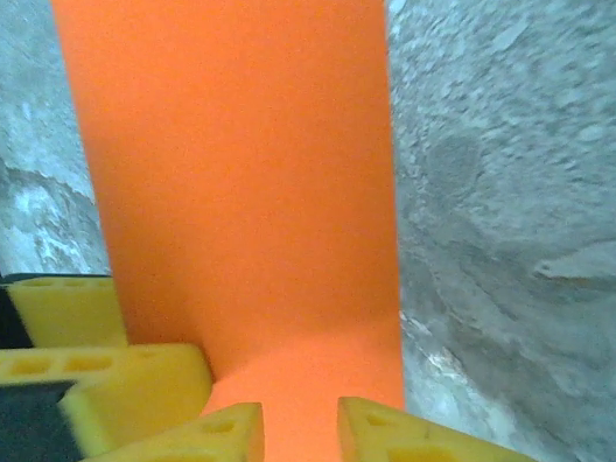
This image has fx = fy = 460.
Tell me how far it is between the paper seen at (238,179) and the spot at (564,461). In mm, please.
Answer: About 89 millimetres
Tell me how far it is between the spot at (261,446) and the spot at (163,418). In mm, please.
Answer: About 27 millimetres
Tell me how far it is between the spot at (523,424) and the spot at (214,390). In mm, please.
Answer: About 78 millimetres
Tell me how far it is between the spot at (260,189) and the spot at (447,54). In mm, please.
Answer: About 48 millimetres
